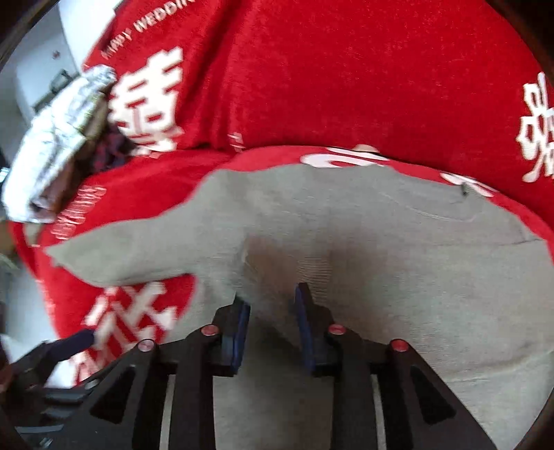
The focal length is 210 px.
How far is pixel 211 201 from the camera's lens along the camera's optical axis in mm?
233

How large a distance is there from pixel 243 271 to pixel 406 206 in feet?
0.59

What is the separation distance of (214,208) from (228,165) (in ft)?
0.54

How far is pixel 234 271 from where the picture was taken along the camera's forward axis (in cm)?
17.2

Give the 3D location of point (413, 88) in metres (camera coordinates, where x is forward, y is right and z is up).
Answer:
(0.175, 0.179, 0.187)

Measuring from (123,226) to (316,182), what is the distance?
30.3 cm

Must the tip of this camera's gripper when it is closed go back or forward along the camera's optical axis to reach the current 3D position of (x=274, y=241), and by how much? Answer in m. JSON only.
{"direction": "forward", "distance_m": 0.061}

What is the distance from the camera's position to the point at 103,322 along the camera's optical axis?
17.7 centimetres

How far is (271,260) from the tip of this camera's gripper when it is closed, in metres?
0.05

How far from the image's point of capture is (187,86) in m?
0.32

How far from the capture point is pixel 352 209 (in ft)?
0.67

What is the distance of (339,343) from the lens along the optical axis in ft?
0.23

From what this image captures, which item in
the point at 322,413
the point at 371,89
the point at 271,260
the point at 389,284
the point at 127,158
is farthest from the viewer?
the point at 127,158

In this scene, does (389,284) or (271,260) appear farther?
(271,260)

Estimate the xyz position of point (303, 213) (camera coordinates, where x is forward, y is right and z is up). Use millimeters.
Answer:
(211, 31, 23)

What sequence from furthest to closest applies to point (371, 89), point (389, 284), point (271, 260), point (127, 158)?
point (127, 158), point (371, 89), point (271, 260), point (389, 284)

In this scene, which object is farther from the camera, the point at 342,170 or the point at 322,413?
the point at 342,170

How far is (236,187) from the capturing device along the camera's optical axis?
24.4 cm

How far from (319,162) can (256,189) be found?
11.5 cm

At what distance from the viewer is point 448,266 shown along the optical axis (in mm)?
139

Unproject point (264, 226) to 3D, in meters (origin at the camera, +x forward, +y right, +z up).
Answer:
(0.205, -0.007, 0.010)

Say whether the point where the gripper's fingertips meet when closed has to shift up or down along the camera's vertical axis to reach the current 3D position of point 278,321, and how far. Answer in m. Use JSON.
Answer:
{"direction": "down", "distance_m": 0.021}

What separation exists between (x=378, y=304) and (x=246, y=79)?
35.9 cm

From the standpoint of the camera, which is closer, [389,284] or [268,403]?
[268,403]

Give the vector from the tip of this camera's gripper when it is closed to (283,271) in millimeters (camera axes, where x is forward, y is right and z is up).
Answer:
(38, 8, 9)

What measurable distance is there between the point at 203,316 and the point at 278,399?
0.08m

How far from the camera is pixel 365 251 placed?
0.17 m
